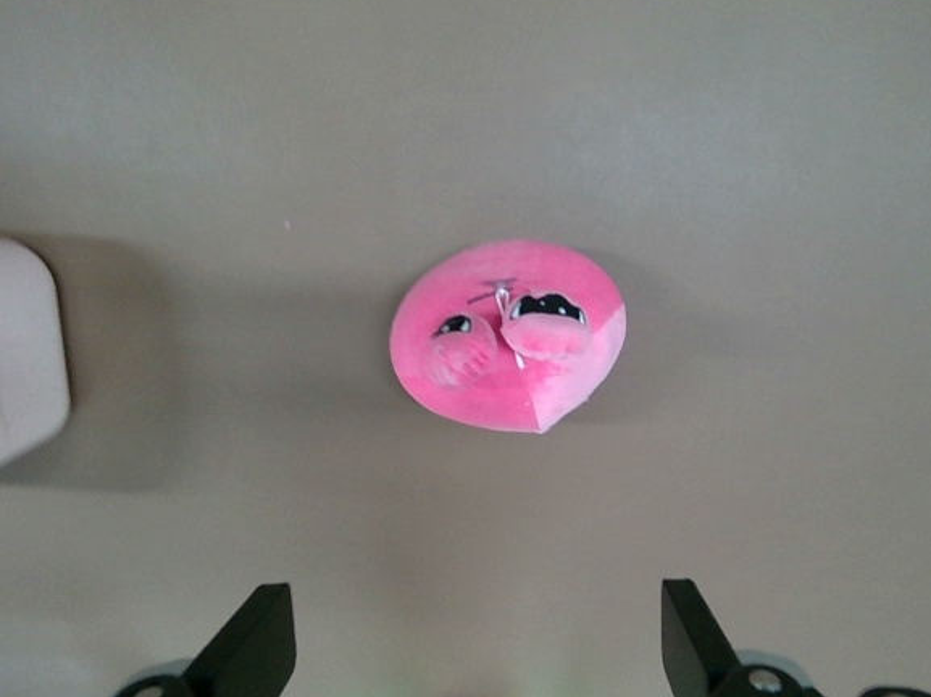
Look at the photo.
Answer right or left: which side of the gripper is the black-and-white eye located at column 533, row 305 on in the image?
right
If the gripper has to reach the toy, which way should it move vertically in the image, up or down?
up
